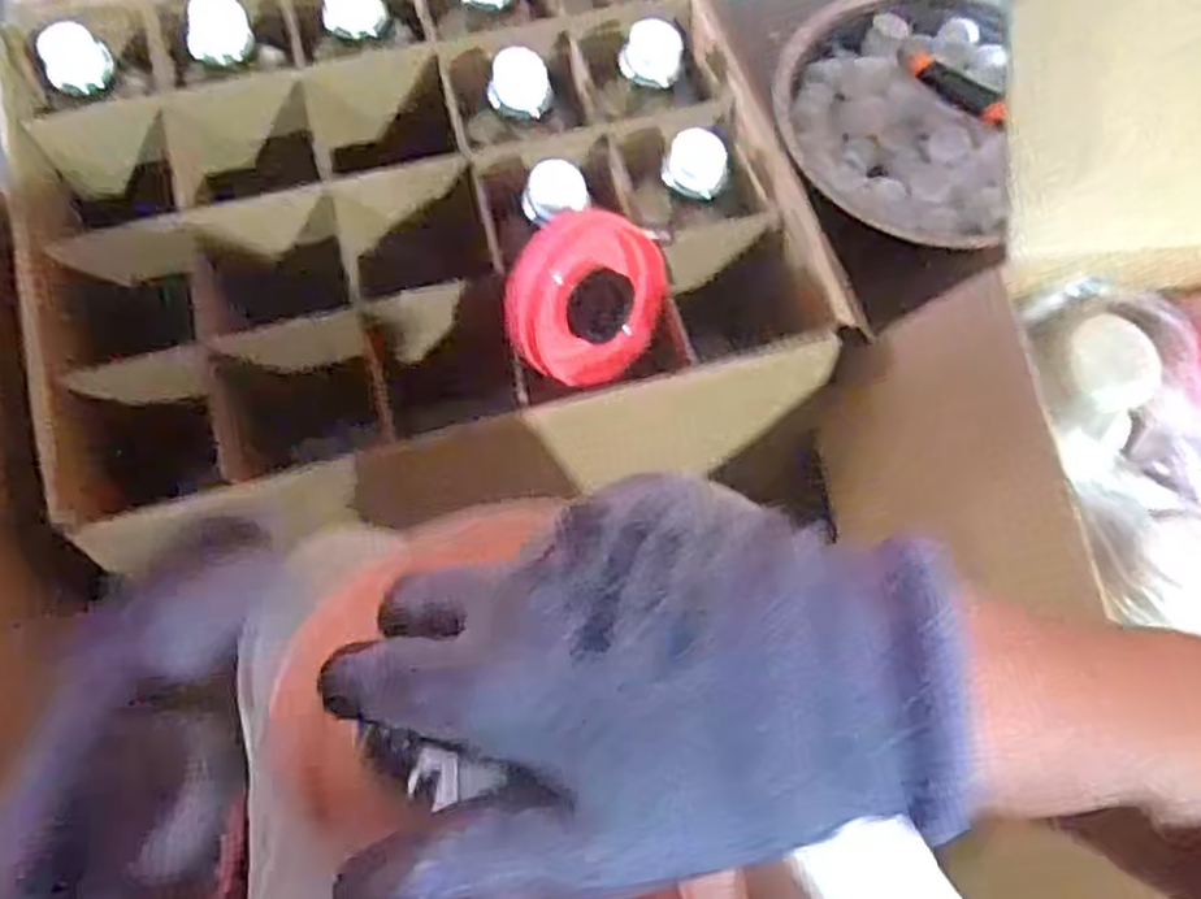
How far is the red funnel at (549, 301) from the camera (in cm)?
72.3
